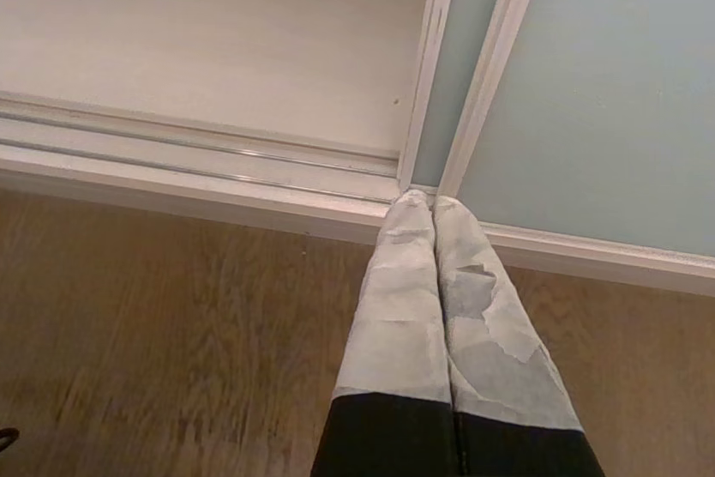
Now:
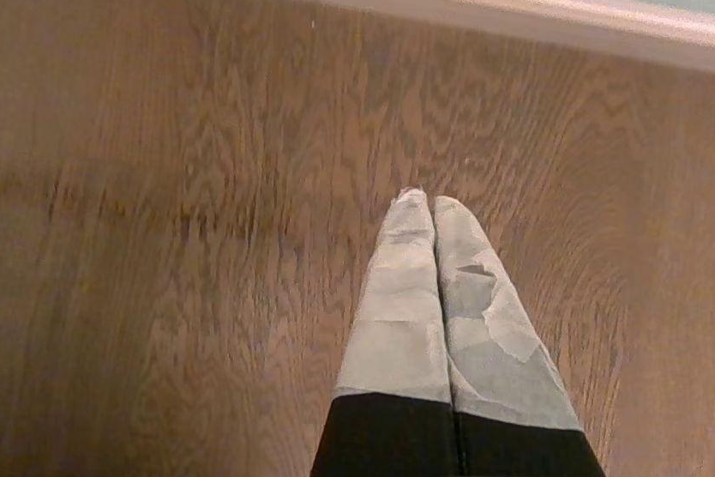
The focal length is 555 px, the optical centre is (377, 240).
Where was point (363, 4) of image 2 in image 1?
[345, 237]
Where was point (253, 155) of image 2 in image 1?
[248, 363]
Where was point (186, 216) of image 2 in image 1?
[184, 420]
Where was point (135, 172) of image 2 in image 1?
[141, 379]
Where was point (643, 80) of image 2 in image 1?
[581, 293]
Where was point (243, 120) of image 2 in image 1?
[241, 332]
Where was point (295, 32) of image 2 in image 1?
[289, 259]
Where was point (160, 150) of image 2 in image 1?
[166, 360]
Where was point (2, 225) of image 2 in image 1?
[10, 431]
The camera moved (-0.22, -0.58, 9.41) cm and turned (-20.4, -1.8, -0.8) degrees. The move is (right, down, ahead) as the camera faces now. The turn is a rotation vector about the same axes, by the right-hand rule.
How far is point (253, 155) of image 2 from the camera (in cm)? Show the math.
In image 1: (248, 363)
Lens distortion: small
With the camera's turn undone = (248, 363) rotated by (20.4, 1.8, 0.8) degrees = (268, 161)
Shift in x = 268 − 253 = 15 px
Pixels from centre = 268 − 377 = -109 px
Depth = (focal length × move right − pixels from centre × move ahead) ÷ shift = (555 × (-0.22) − (-109) × 9.41) ÷ 15 = (-122.1 − (-1025.69)) ÷ 15 = 903.59 ÷ 15 = 60.2 cm
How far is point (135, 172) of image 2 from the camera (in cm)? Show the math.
In image 1: (141, 379)
Lens distortion: small
With the camera's turn undone = (141, 379) rotated by (20.4, 1.8, 0.8) degrees = (166, 175)
Shift in x = 166 − 135 = 31 px
Pixels from centre = 166 − 377 = -211 px
Depth = (focal length × move right − pixels from centre × move ahead) ÷ shift = (555 × (-0.22) − (-211) × 9.41) ÷ 31 = (-122.1 − (-1985.51)) ÷ 31 = 1863.41 ÷ 31 = 60.1 cm
